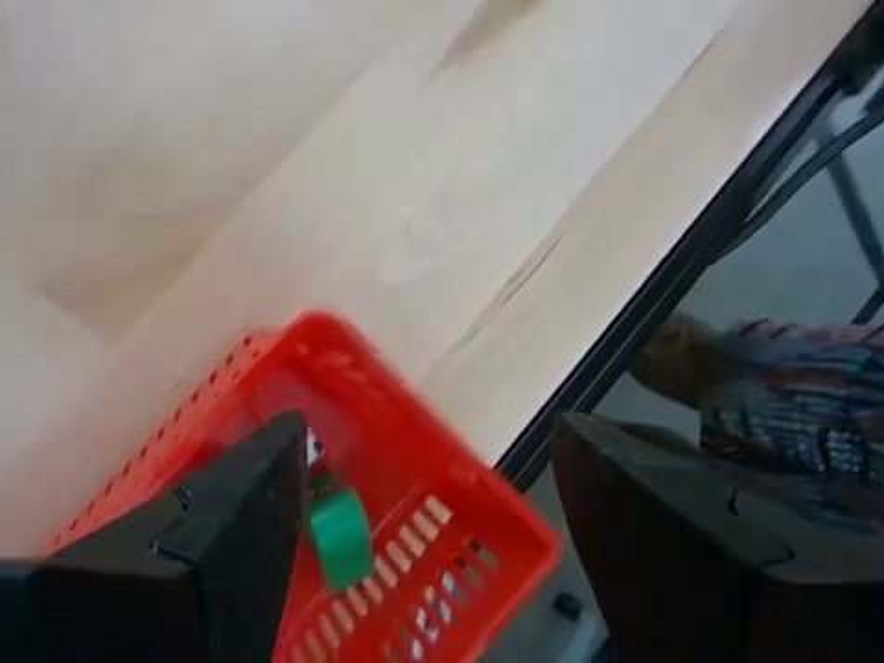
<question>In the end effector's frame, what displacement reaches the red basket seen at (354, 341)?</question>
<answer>Left: 1.5cm, then up: 0.8cm, then forward: 3.1cm</answer>
